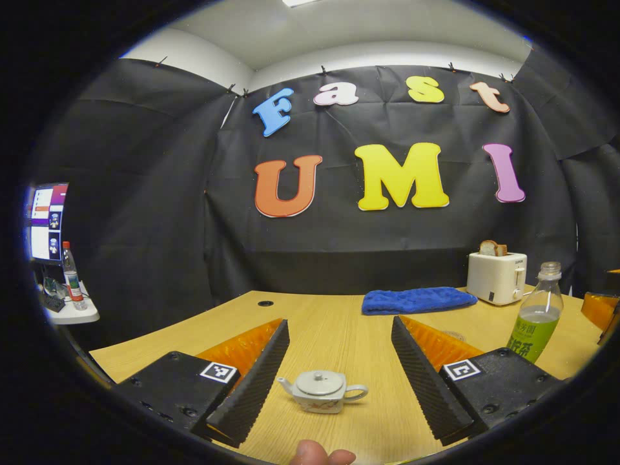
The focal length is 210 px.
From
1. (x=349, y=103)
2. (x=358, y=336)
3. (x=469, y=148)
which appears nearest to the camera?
(x=358, y=336)

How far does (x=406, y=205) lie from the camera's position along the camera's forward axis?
0.609 m

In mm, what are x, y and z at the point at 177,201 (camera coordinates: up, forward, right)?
(148, 722, -563)

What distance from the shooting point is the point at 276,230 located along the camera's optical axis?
74.4cm

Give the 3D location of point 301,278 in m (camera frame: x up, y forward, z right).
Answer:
(-0.182, 0.704, -0.033)

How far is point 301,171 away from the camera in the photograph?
0.755m

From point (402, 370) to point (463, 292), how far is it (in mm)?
350

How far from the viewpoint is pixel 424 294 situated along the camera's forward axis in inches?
19.45

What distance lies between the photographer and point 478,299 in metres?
0.403

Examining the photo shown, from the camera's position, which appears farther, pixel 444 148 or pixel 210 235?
pixel 210 235

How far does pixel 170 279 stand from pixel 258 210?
1.615ft

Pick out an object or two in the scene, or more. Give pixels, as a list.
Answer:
- red-capped bottle (72,276)
- monitor (46,222)

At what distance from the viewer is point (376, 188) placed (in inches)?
25.39

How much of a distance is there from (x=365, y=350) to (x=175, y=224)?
2.684 feet

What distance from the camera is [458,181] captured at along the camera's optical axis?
543 mm

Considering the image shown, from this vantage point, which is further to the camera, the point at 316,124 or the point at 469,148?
the point at 316,124

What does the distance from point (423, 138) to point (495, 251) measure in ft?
1.686

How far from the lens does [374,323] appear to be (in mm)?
417
